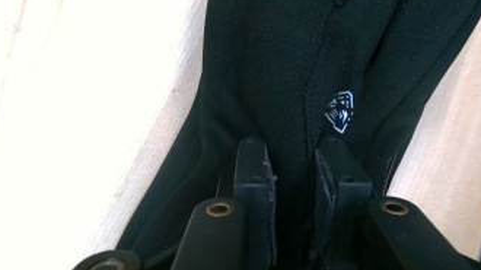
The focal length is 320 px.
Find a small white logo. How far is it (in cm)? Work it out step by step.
Pixel: (338, 113)
Edge pixels: (339, 92), (339, 133)
Span in the image = 133 - 92 = 41 px
Actual span ≈ 1.3 cm
Distance = focal length * actual span / span in the image = 320 * 1.3 / 41 = 10.1 cm
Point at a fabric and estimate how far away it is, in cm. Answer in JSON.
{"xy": [308, 63], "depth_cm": 9.2}
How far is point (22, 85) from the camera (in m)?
0.138
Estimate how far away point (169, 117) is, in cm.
14.2
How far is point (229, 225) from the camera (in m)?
0.070
